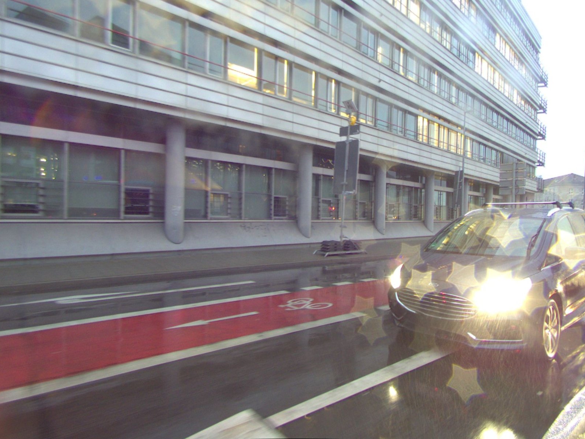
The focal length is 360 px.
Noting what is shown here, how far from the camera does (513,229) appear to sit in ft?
21.7

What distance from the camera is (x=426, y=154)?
22.0m

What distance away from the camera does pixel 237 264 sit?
10414 millimetres

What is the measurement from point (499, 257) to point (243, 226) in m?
10.7

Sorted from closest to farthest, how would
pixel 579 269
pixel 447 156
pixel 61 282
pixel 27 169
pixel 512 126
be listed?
pixel 579 269 < pixel 61 282 < pixel 27 169 < pixel 447 156 < pixel 512 126

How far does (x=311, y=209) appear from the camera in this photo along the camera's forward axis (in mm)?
15916

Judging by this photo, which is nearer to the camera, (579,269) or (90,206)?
(579,269)

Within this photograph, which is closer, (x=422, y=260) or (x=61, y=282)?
(x=422, y=260)

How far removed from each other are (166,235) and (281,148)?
6368 millimetres

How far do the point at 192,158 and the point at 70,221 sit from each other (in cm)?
437

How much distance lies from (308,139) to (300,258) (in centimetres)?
535

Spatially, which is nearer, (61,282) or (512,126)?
(61,282)

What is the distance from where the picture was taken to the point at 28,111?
10.0 metres

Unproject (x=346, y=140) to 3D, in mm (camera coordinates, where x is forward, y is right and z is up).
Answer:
(13912, 2089, 2935)

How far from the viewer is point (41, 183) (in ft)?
33.7

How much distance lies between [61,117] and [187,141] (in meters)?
3.80

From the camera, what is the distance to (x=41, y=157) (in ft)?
34.0

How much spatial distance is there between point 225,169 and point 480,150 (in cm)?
2322

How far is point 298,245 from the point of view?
15.3 meters

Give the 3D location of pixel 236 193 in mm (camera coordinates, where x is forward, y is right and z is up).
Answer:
(14420, -2231, 994)

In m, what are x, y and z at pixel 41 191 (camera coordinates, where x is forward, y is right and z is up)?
(10.28, -7.06, 0.76)

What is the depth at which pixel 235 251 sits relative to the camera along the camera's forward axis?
1320cm

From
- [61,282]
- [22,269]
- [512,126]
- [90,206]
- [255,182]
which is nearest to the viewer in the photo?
[61,282]
